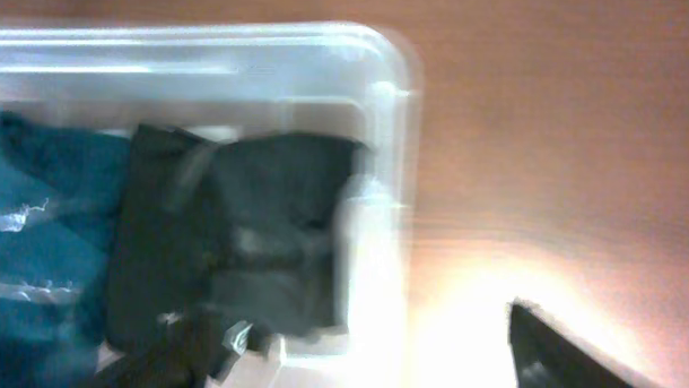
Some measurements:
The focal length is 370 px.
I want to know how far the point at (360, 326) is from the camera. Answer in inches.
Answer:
Approximately 13.3 inches
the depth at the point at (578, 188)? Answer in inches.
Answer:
Approximately 12.4 inches
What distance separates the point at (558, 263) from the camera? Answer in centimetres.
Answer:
Approximately 32.2 centimetres
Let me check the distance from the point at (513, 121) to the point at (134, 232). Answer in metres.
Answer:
Approximately 0.322 metres
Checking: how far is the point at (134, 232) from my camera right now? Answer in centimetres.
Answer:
Approximately 28.3 centimetres
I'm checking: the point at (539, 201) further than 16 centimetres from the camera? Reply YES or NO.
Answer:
YES
